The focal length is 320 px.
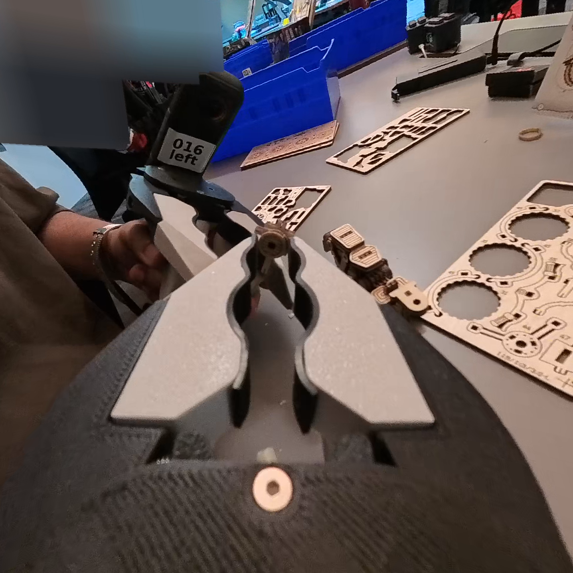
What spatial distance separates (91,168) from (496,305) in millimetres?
1310

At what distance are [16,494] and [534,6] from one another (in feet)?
9.75

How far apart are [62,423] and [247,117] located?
60.3cm

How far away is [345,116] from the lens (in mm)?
567

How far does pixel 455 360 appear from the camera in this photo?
184 mm

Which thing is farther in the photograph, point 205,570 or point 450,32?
point 450,32

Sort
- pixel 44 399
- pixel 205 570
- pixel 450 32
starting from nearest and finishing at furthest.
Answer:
pixel 205 570 < pixel 44 399 < pixel 450 32

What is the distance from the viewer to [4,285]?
25.7cm

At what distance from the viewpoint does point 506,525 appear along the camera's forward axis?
0.175 feet

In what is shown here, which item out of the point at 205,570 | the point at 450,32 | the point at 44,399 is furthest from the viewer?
the point at 450,32

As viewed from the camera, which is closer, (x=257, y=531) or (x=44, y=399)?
(x=257, y=531)

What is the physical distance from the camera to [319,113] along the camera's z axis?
0.54 meters

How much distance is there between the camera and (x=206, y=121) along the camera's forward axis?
23.1 cm

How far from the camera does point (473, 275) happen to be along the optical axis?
21.7 centimetres

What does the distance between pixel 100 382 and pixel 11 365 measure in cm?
23.9

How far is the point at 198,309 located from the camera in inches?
3.56

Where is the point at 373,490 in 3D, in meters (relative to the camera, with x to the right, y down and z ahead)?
(0.013, 0.031, 0.053)

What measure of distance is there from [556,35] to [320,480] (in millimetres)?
724

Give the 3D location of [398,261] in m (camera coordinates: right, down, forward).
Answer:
(0.087, -0.021, 0.255)

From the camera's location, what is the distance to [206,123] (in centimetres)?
23.3

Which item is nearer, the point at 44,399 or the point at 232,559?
the point at 232,559

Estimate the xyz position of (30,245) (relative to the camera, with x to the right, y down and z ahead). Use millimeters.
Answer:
(-239, -40, 288)

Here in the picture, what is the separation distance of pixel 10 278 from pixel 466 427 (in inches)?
13.49
